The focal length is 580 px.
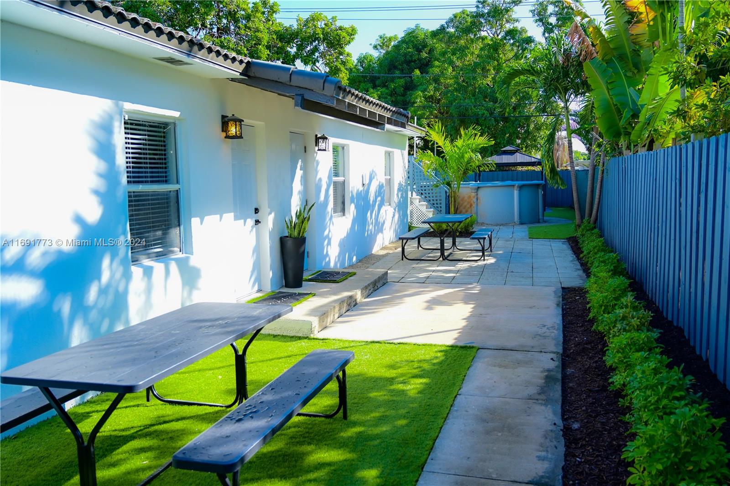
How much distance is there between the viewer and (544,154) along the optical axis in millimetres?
16078

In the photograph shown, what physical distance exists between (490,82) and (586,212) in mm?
16718

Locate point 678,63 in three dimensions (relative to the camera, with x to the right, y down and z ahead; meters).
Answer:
(3.87, -2.22, 7.14)

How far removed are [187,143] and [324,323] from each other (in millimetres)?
2567

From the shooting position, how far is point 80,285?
15.7 feet

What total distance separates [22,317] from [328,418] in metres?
2.34

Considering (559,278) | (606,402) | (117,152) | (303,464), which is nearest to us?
(303,464)

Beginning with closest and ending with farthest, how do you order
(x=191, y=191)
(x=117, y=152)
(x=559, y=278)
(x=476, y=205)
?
(x=117, y=152)
(x=191, y=191)
(x=559, y=278)
(x=476, y=205)

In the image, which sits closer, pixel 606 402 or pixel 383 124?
pixel 606 402

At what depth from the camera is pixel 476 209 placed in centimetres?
2042

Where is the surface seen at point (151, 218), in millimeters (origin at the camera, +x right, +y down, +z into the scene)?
(-2204, -252, 5961)

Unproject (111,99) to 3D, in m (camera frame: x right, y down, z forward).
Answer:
(-2.27, -1.28, 5.18)

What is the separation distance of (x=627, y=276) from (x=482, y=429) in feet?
17.2

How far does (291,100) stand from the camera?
9.00 metres

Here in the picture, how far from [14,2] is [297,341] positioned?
402cm

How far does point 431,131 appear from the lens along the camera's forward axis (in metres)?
17.4

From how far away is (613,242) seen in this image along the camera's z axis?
1081 cm

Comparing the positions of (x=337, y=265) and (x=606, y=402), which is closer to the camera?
(x=606, y=402)

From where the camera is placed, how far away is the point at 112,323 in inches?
204

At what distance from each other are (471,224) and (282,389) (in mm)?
14296

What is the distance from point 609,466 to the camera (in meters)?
3.44

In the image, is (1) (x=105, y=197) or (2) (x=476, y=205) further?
(2) (x=476, y=205)

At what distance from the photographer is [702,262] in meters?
4.71
